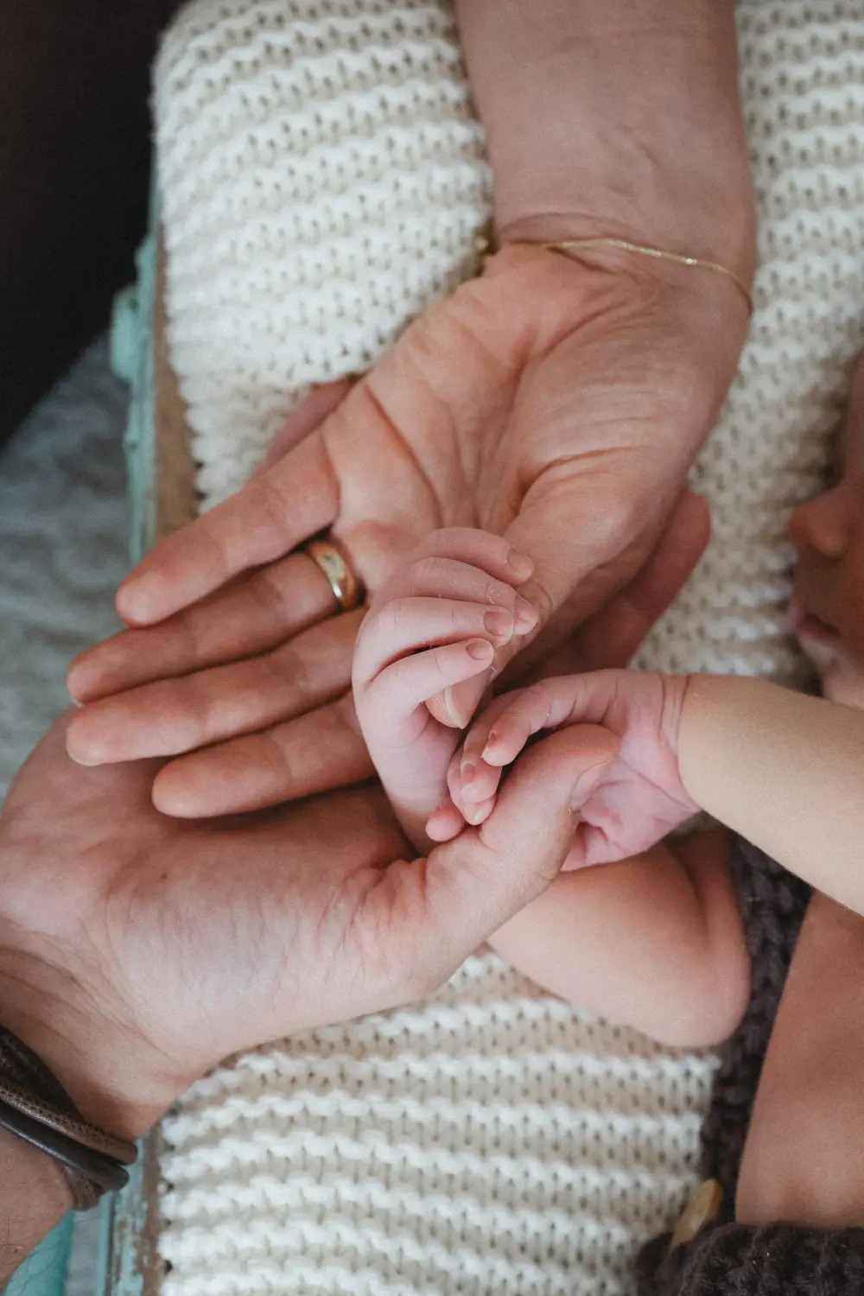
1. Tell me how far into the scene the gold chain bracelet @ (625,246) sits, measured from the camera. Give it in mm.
388mm
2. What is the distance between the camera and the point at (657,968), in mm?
373mm
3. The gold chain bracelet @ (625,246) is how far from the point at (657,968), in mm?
154mm
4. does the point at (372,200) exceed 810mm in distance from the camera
No
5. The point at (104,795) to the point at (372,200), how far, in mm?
144mm
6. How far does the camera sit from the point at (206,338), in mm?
411mm
